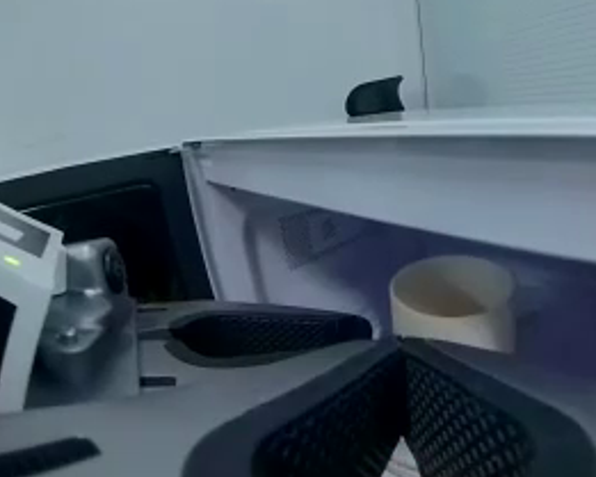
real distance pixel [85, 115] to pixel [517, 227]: 187.7 centimeters.
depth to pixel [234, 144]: 20.9 centimeters.
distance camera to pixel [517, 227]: 7.8 centimeters.
